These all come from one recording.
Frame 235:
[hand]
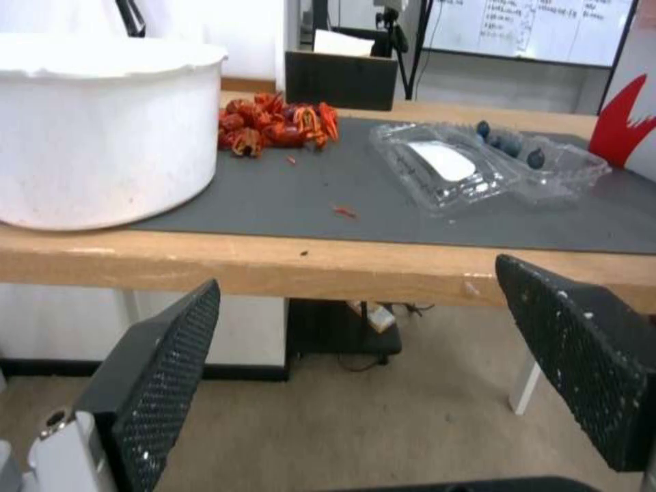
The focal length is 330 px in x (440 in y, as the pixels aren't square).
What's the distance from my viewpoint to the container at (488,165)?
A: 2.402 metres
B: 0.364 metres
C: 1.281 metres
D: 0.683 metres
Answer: B
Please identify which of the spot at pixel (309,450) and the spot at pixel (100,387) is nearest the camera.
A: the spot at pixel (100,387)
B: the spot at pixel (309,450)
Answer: A
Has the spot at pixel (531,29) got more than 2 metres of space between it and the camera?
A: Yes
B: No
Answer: A
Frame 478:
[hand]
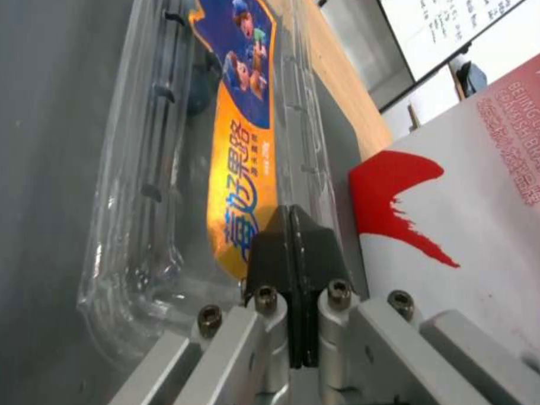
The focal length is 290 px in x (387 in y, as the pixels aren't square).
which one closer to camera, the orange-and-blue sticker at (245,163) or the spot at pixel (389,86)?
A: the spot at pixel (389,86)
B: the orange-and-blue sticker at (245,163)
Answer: B
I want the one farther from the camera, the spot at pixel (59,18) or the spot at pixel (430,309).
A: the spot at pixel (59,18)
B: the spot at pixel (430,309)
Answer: B
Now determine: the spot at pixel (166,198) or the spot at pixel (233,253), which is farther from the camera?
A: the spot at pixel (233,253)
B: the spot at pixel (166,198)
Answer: B
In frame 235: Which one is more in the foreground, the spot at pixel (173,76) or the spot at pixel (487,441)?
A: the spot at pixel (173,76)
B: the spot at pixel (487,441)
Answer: A
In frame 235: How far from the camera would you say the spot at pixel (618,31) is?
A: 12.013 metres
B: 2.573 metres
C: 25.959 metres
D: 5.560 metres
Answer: B
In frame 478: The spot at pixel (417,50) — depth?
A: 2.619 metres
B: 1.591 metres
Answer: A
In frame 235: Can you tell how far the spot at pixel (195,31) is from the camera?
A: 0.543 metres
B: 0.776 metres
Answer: B
